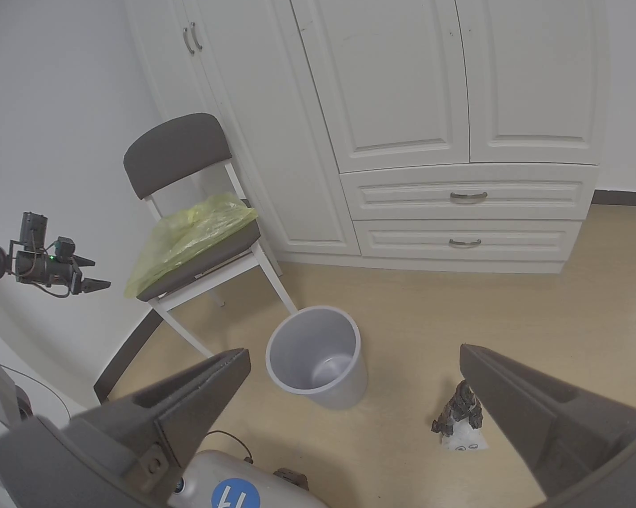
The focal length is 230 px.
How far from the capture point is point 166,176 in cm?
73.2

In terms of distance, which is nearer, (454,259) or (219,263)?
(219,263)

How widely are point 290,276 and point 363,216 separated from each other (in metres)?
0.49

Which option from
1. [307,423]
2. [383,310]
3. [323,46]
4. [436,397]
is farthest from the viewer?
[383,310]

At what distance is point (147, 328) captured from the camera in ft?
3.53

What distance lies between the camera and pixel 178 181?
3.934 feet

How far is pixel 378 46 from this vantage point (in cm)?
41.9

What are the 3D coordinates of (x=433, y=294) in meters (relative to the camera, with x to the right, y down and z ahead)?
(0.414, 0.153, 0.767)

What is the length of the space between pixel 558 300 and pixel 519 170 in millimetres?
488

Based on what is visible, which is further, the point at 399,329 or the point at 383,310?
the point at 383,310

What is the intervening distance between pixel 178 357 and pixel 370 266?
948 millimetres

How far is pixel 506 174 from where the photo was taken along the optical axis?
18.82 inches

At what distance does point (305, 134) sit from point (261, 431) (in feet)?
3.01

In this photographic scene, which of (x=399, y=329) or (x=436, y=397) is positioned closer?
(x=436, y=397)

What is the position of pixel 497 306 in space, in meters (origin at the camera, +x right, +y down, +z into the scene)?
(0.592, 0.188, 0.629)

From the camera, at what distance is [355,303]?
862 millimetres

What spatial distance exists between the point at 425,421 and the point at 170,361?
1039mm

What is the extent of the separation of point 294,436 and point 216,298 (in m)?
0.72

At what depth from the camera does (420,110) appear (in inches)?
19.14

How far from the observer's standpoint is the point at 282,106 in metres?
0.63

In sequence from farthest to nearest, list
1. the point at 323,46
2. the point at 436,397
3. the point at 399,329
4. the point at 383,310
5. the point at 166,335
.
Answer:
the point at 166,335 → the point at 383,310 → the point at 399,329 → the point at 436,397 → the point at 323,46

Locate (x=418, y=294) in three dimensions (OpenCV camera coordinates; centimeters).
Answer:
(36.5, 15.2, 79.3)

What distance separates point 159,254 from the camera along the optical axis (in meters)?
0.57
